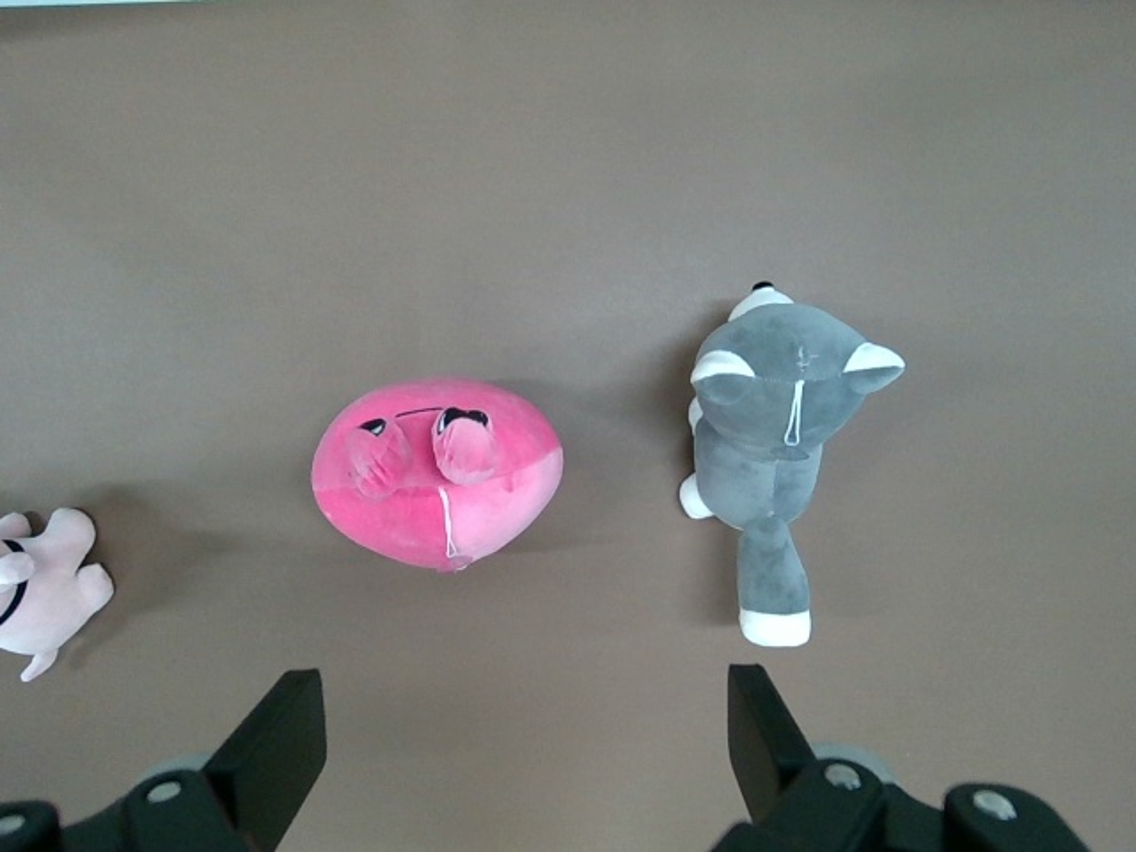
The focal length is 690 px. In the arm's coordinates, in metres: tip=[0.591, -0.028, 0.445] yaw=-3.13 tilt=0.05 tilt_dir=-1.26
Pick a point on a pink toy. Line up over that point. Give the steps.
Pink toy: at (435, 471)
Spot straight below the gripper: (562, 472)
Gap right in the picture ≈ -0.082 m
Gap up in the picture ≈ 0.014 m
Picture right, in the arm's axes = (cos(yaw), sin(yaw)) = (cos(-3.13), sin(-3.13)) = (-1.000, -0.012)
Picture up, in the arm's axes = (-sin(yaw), cos(yaw)) = (0.012, -1.000)
Move = gap right × picture right + gap up × picture up = -0.082 × (-1.000, -0.012) + 0.014 × (0.012, -1.000) = (0.082, -0.013) m
Target = tip + move = (0.591, -0.028) + (0.082, -0.013) = (0.673, -0.041) m
Length of the move = √(0.082² + (-0.013)²) = 0.083 m
Lined up before moving (within 0.02 m)? 0.083 ≥ 0.02, so no
